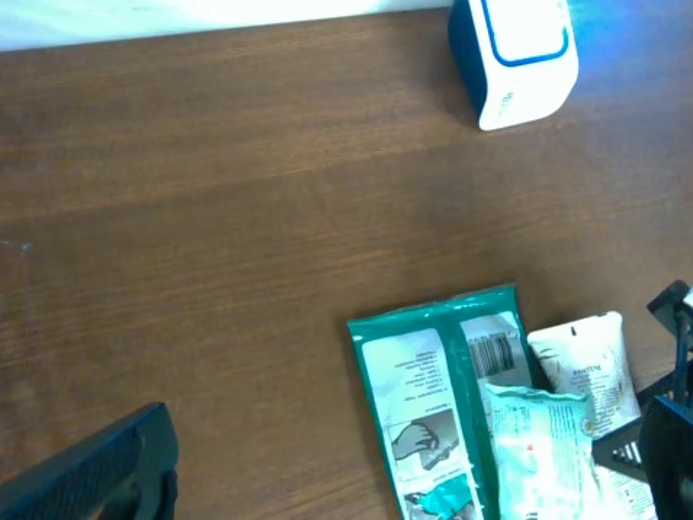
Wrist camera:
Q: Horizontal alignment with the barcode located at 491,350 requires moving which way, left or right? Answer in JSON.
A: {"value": "right"}
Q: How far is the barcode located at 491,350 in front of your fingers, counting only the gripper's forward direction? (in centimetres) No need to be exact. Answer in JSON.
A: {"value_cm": 23}
